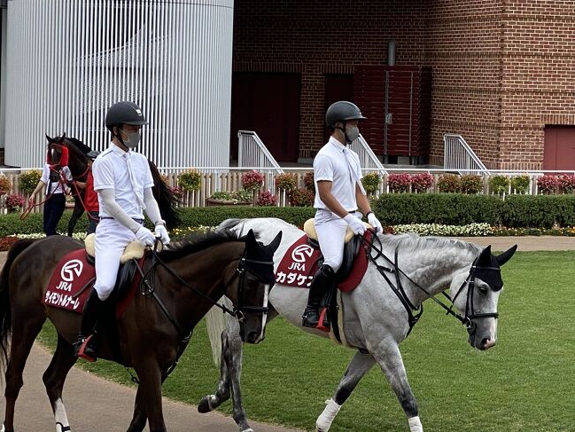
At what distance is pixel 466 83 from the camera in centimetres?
2688

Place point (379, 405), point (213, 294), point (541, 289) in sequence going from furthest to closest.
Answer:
1. point (541, 289)
2. point (379, 405)
3. point (213, 294)

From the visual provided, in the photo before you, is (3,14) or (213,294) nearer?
(213,294)

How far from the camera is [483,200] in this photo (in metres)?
21.7

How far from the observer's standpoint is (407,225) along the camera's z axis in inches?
827

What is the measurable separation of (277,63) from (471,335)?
2360 cm

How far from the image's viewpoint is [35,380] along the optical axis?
1049cm

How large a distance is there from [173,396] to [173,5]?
14.3 meters

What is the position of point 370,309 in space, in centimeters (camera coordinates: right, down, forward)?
(63, 71, 851)

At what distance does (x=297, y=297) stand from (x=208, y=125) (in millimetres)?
14868

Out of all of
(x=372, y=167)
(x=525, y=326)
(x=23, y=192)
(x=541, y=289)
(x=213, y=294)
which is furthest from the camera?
(x=372, y=167)

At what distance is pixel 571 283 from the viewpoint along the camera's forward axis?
16.4 m

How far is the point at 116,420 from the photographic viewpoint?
29.8ft

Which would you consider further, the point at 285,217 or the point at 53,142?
the point at 285,217

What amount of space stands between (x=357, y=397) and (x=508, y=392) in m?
1.39

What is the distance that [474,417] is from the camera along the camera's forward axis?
9.30 meters

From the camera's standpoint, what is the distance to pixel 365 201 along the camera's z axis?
918cm

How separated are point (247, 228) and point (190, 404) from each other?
1.61 m

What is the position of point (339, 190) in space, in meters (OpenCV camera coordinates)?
(0.41, -0.20, 8.79)

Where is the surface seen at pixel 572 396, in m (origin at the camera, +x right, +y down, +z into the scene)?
(2.55, 1.61, 10.00)

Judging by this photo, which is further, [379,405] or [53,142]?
[53,142]

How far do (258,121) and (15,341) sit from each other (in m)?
23.1

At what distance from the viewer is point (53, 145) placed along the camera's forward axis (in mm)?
14975
